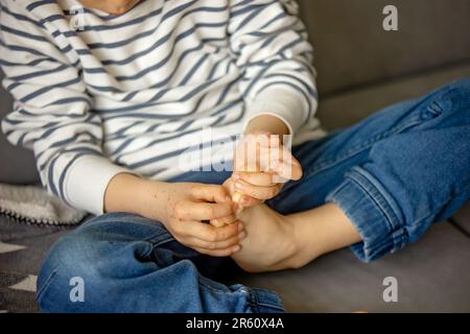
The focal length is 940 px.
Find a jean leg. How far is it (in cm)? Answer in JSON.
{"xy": [136, 273], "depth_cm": 94.7}
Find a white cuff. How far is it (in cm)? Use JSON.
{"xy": [90, 183], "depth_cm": 105.7}
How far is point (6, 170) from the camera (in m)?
1.181
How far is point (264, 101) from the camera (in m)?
1.125
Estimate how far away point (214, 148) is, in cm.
112.2
